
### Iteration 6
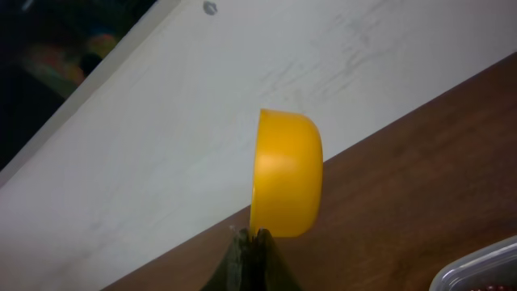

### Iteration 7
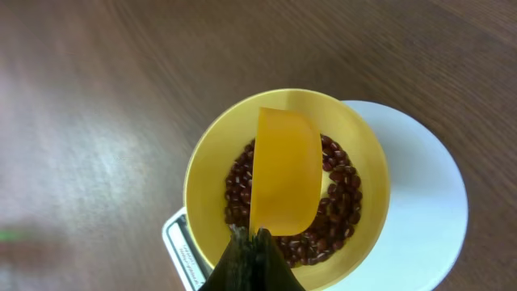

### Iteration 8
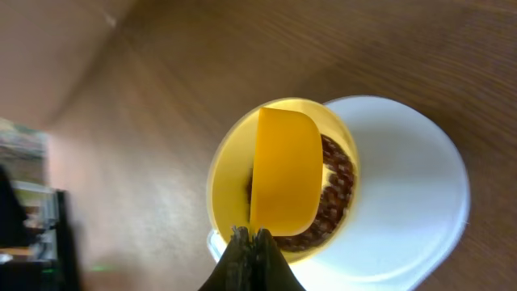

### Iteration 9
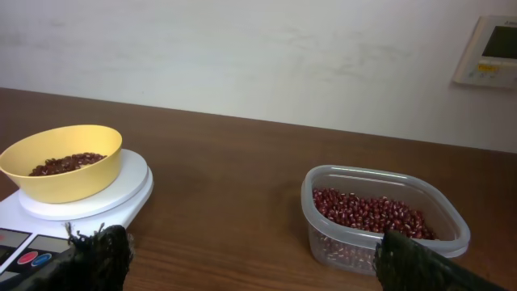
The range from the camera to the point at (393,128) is 601 mm.
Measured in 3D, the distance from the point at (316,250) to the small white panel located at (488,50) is 526 mm.
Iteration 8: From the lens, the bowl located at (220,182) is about 210 mm away.
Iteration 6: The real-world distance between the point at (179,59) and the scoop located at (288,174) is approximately 363 mm.
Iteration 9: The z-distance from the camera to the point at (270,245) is 311 mm.
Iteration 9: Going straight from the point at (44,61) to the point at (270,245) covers 709 mm.
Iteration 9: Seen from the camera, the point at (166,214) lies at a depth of 339 mm.
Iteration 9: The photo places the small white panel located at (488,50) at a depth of 498 mm.
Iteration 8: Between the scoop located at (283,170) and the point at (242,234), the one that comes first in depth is the point at (242,234).
